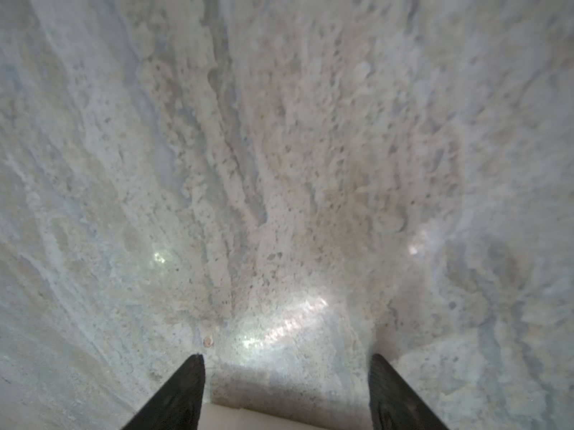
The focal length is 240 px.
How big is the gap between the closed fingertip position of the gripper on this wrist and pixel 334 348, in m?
0.024

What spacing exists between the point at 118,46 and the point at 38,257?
0.094 meters

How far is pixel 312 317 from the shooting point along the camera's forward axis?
92 mm

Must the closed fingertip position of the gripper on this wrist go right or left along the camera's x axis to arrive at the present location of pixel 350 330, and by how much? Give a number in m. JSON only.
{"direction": "right", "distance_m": 0.028}

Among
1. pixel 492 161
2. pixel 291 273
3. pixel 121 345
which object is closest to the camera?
pixel 492 161

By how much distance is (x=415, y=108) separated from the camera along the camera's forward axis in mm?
66

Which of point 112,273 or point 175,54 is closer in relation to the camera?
point 175,54

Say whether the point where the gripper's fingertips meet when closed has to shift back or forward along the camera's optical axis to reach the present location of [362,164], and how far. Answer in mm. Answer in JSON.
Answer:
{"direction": "back", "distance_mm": 19}

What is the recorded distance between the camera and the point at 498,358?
0.282ft

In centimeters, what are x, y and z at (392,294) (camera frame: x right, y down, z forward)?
(3.7, 2.6, 8.4)

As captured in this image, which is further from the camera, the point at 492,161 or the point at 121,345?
the point at 121,345

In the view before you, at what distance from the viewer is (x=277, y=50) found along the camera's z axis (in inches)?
2.60

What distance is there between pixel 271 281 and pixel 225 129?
5.1 centimetres

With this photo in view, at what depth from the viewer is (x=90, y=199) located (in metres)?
0.090

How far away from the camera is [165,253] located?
9.3 centimetres

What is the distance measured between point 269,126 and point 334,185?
0.083ft

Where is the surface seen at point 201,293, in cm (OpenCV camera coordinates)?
(-3.5, 3.0, 9.7)

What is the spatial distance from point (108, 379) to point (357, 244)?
15.3 centimetres

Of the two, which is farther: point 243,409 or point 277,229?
point 243,409

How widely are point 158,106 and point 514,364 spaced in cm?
14.7

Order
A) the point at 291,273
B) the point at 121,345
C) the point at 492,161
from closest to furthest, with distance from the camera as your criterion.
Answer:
the point at 492,161
the point at 291,273
the point at 121,345

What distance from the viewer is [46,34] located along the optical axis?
0.073 m

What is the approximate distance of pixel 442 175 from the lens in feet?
0.229

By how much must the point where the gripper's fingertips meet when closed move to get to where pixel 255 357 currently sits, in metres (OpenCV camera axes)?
(-0.010, 0.003, 0.013)

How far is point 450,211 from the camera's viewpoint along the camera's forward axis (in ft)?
0.238

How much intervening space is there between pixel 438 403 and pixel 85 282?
16.0 centimetres

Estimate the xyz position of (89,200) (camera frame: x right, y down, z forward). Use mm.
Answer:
(-75, -5, 90)
